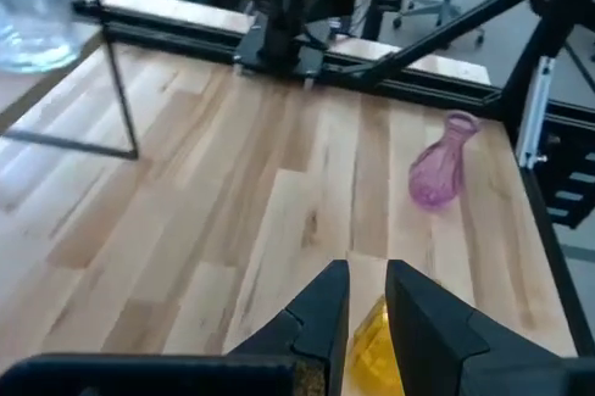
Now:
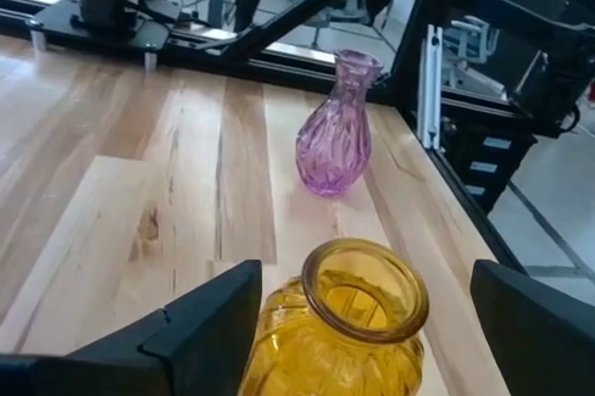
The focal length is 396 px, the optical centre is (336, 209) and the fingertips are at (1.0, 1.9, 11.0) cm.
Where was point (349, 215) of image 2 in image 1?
[441, 225]
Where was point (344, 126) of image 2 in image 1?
[446, 162]
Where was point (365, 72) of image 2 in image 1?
[465, 133]
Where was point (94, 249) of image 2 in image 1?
[283, 237]
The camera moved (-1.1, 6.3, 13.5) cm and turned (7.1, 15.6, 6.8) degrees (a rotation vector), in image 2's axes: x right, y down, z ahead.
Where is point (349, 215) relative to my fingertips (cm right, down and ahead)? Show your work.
In image 1: (441, 225)
Lens distortion: small
With the camera's turn undone = (441, 225) rotated by (-7.1, -15.6, -6.8) degrees = (335, 267)
Shift in y = 267 - 215 = 52 px
Pixels from centre = 267 - 209 = 58 px
Depth = (focal length · move down - pixels from centre · move ahead) / shift = (396 · 6.3 - 58 · 13.5) / 52 = (2494.8 - 783) / 52 = 1711.8 / 52 = 32.9 cm
Right of the camera = (x - centre x) · depth / focal length = (349 - 336) · 32.9 / 396 = 1.1 cm
Down from the camera = (y - centre y) · depth / focal length = (215 - 209) · 32.9 / 396 = 0.5 cm
From the fingertips = (right, down, depth) - fingertips = (1.1, 0.5, 32.9) - (1.0, 1.9, 11.0) = (0.1, -1.4, 21.9) cm
Between the fingers? no
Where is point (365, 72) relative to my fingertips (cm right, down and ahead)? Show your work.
In image 1: (465, 133)
Lens distortion: small
With the camera's turn undone = (465, 133) rotated by (-7.1, -15.6, -6.8) degrees = (346, 178)
Shift in y = 178 - 72 = 106 px
Pixels from centre = 178 - 209 = -31 px
Depth = (focal length · move down - pixels from centre · move ahead) / shift = (396 · 6.3 - (-31) · 13.5) / 106 = (2494.8 - (-418.5)) / 106 = 2913.3 / 106 = 27.5 cm
Right of the camera = (x - centre x) · depth / focal length = (365 - 336) · 27.5 / 396 = 2.0 cm
Down from the camera = (y - centre y) · depth / focal length = (72 - 209) · 27.5 / 396 = -9.5 cm
From the fingertips = (right, down, depth) - fingertips = (2.0, -9.5, 27.5) - (1.0, 1.9, 11.0) = (1.0, -11.4, 16.5) cm
Between the fingers? no
